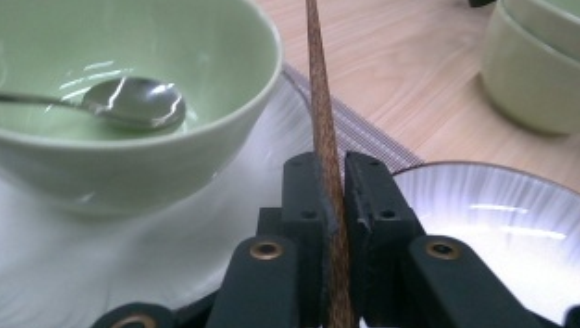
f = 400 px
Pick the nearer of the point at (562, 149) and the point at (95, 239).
point at (95, 239)

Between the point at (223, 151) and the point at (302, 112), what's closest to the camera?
point at (223, 151)

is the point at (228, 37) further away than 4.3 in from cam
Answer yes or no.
Yes.

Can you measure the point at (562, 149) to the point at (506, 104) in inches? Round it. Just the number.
2

